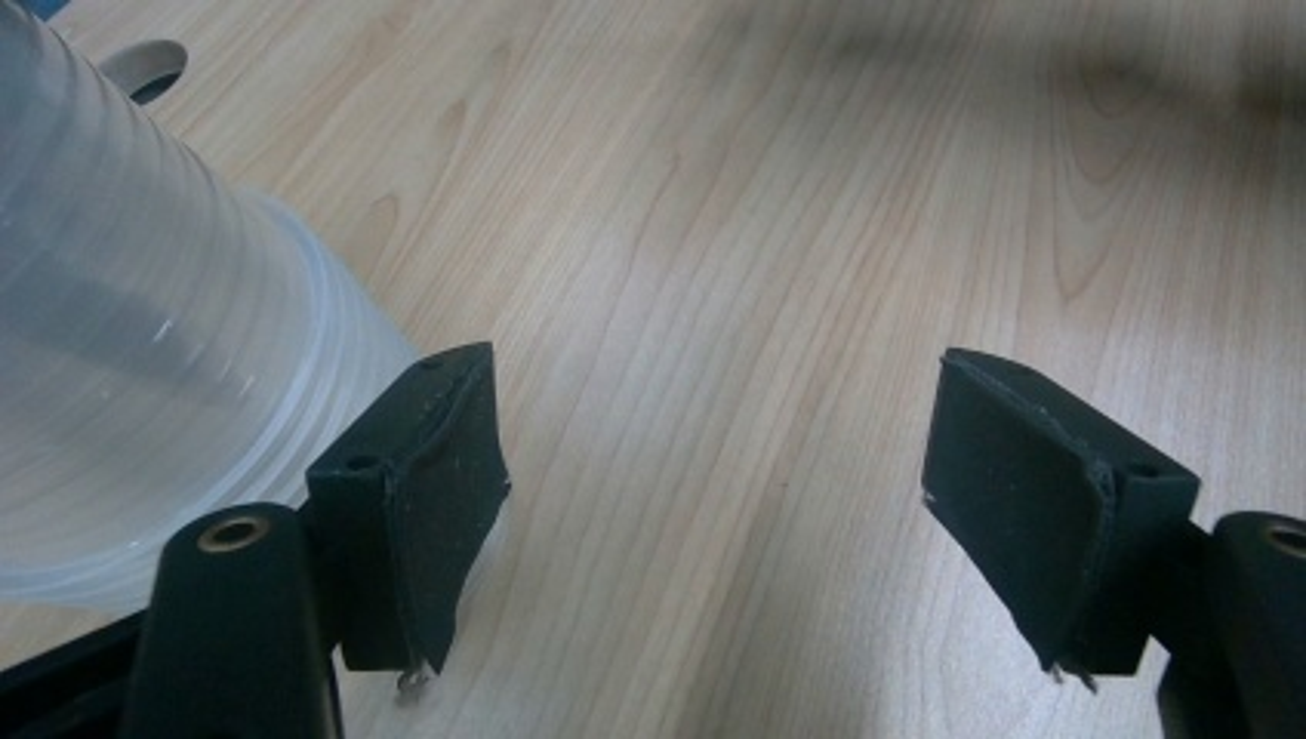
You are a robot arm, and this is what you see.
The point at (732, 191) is 0.0 cm above the table.
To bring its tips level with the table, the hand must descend 6.7 cm.
